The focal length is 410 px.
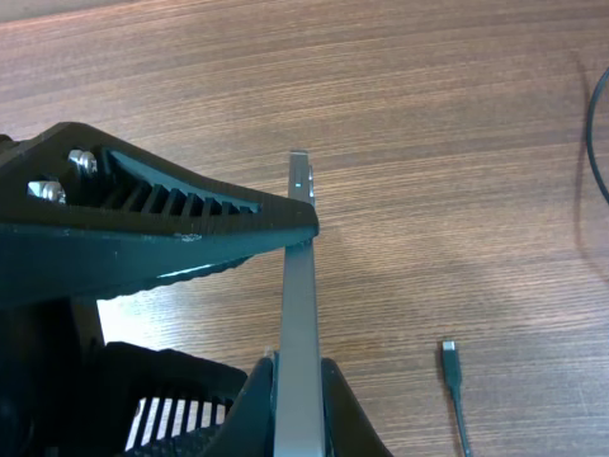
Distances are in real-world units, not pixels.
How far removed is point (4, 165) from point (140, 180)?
3.4 cm

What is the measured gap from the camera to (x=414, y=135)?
0.365 meters

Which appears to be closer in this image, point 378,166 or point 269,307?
point 269,307

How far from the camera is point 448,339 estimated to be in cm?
30.9

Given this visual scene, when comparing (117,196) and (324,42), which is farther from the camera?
(324,42)

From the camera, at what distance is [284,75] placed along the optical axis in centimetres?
39.6

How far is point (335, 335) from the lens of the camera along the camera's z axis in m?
0.315

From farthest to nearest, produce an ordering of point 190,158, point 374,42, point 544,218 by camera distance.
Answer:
point 374,42, point 190,158, point 544,218

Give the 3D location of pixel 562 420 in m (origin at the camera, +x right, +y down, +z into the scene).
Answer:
(0.180, 0.134, 0.286)

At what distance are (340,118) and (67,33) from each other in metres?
0.313

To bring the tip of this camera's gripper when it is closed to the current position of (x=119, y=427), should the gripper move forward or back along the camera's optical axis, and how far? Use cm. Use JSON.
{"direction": "forward", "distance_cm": 3.9}

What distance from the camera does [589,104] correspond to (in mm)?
363

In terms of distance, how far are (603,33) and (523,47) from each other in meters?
0.075

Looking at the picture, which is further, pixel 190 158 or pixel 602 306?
pixel 190 158

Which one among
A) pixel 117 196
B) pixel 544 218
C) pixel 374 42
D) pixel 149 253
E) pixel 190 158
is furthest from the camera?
pixel 374 42

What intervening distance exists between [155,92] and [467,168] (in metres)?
0.301

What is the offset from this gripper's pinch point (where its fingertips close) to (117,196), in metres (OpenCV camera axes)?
(-0.051, -0.044, 0.019)

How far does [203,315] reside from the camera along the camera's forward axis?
0.327 metres

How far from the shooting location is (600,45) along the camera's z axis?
0.382 m

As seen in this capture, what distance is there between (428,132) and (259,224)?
0.981ft

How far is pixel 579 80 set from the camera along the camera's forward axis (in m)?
0.371

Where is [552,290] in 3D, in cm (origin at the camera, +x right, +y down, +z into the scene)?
(18.9, 4.7, 31.5)

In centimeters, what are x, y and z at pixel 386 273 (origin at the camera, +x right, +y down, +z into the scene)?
(6.5, 3.6, 32.8)

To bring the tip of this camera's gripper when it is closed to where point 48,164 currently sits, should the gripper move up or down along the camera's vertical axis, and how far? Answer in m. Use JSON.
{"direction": "up", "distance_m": 0.050}

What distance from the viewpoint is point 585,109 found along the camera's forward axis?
361mm

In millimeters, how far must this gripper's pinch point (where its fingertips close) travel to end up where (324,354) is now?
225

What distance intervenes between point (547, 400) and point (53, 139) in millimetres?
334
